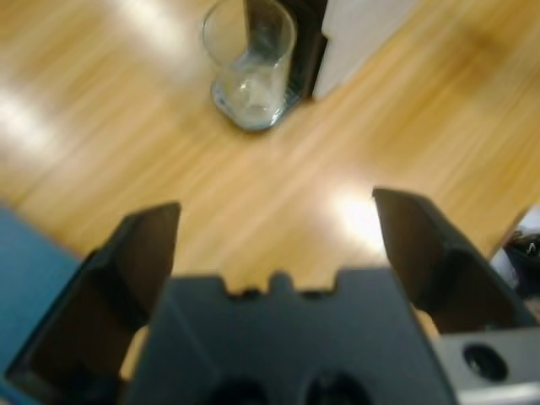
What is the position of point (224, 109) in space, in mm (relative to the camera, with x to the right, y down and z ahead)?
(-55, -116, 265)

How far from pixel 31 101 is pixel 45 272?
7.78 inches

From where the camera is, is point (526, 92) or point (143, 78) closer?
point (143, 78)

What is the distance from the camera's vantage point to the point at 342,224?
0.281 m

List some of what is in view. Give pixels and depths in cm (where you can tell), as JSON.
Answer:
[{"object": "glass", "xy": [249, 62]}, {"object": "coffee machine", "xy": [359, 35], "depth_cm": 23.4}]

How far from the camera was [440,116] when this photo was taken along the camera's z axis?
0.998ft

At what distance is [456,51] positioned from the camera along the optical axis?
1.045 ft

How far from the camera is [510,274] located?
28.1cm

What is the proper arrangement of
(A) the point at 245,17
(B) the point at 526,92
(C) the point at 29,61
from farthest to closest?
(B) the point at 526,92 > (C) the point at 29,61 > (A) the point at 245,17

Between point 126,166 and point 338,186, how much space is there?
238 mm

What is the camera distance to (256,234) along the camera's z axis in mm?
275

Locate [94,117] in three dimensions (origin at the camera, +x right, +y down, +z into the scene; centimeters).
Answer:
(-20.6, -11.5, 28.2)

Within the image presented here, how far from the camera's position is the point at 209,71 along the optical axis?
29.7 centimetres

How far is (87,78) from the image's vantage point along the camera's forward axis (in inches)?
11.31

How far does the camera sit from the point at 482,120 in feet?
1.005

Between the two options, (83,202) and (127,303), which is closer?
(127,303)

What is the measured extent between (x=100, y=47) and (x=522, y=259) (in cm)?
55.0

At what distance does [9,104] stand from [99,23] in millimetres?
143
